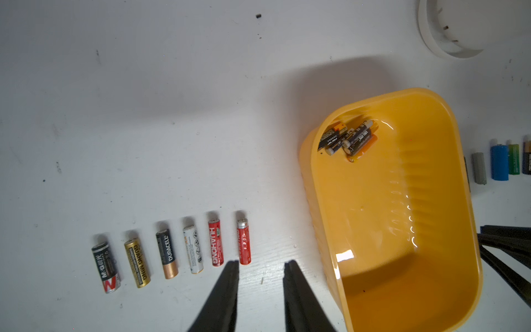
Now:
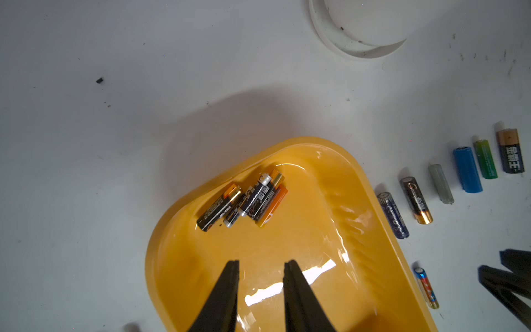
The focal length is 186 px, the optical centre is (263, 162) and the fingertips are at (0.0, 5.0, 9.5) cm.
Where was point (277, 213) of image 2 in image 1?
[365, 154]
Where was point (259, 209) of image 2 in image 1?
[357, 146]
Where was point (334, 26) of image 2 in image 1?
[437, 26]
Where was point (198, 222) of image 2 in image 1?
[319, 141]
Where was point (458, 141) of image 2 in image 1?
[498, 140]
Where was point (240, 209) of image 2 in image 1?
[347, 140]
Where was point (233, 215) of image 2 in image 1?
[336, 146]
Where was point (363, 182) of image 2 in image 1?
[456, 133]
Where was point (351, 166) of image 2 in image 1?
[449, 118]
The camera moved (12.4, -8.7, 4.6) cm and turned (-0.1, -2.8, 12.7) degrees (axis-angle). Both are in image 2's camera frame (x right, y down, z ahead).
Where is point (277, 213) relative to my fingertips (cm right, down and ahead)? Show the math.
Match in image 1: (365, 154)
Lens distortion: small
Corrected for the turn = (365, 154) rotated by (0.1, 2.8, -12.7) degrees = (373, 130)
Disparity in x = 373 - 277 = 96 px
Pixels from centre = 373 - 263 = 110 px
Depth = (focal length · move right - pixels from centre · move ahead) / disparity = (186 · 12.4 - 110 · 4.6) / 96 = (2306.4 - 506) / 96 = 1800.4 / 96 = 18.8 cm
Right of the camera ≈ 1.4 cm
Down from the camera ≈ 4.8 cm
Offset = (right, down, depth) - fingertips = (1.4, 4.8, 18.8) - (0.0, 5.0, 9.5) = (1.4, -0.2, 9.3) cm
Between the fingers? no
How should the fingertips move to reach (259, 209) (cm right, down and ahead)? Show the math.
Match in image 1: (357, 146)
Lens distortion: small
Corrected for the turn = (357, 146) rotated by (0.1, 2.8, -12.7) degrees = (363, 123)
Disparity in x = 363 - 259 = 104 px
Pixels from centre = 363 - 263 = 100 px
Depth = (focal length · move right - pixels from centre · move ahead) / disparity = (186 · 12.4 - 100 · 4.6) / 104 = (2306.4 - 460) / 104 = 1846.4 / 104 = 17.8 cm
Right of the camera ≈ -0.3 cm
Down from the camera ≈ 4.2 cm
Offset = (right, down, depth) - fingertips = (-0.3, 4.2, 17.8) - (0.0, 5.0, 9.5) = (-0.3, -0.8, 8.3) cm
Between the fingers? no
